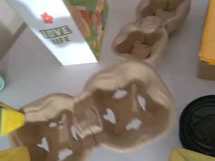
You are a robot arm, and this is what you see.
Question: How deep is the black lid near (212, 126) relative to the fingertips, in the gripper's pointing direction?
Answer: Estimated 145 millimeters.

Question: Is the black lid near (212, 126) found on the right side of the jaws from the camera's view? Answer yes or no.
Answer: Yes

